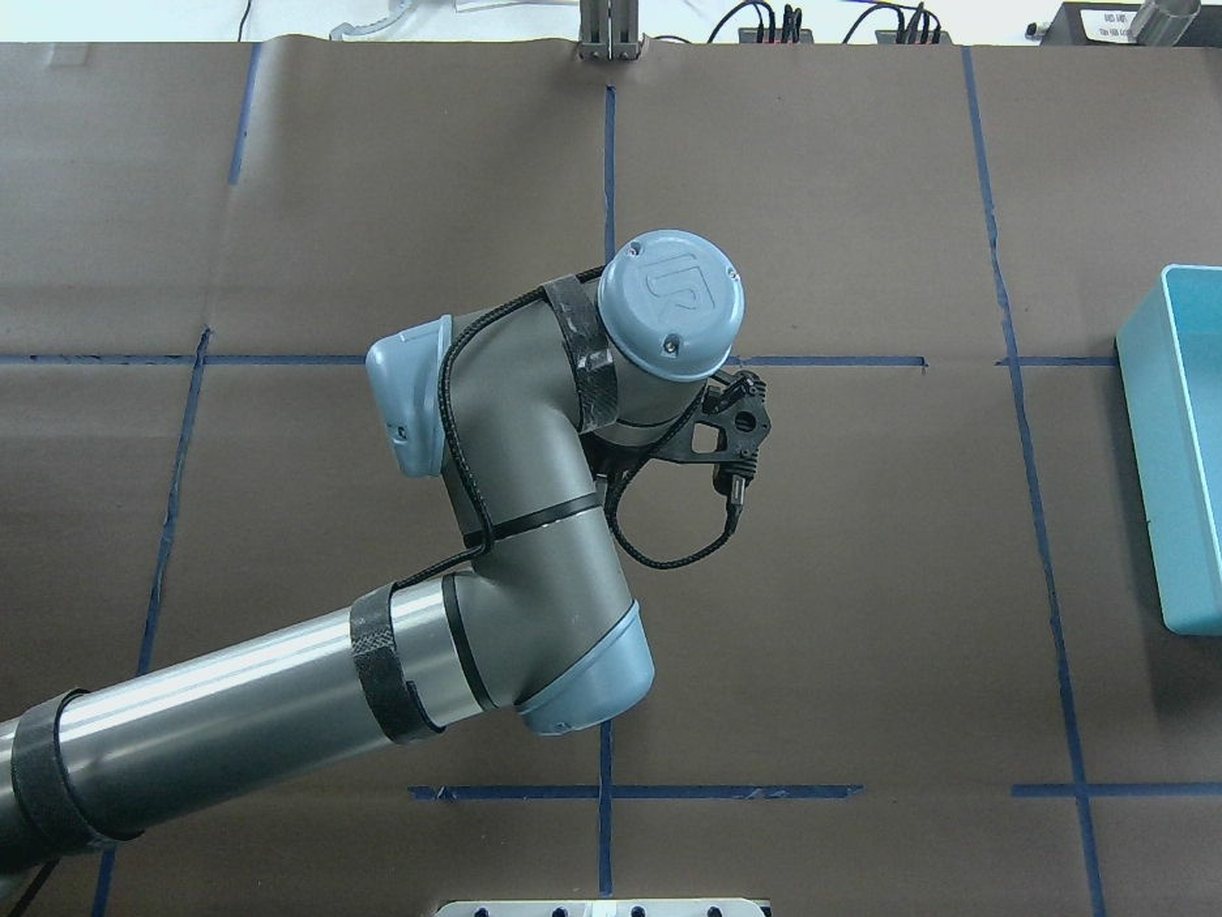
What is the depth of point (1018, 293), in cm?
93.2
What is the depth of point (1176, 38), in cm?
107.3
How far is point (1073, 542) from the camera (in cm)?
83.5
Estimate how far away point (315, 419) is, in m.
0.875
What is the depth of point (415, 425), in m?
0.444
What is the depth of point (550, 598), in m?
0.450
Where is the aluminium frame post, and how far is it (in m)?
(609, 30), 0.992 m
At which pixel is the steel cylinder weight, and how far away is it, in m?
(1157, 22), 1.076 m
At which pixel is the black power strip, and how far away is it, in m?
(746, 24), 1.184 m
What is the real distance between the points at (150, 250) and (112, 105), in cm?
20.1
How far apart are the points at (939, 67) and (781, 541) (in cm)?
59.5
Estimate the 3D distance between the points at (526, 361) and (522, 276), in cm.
50.0
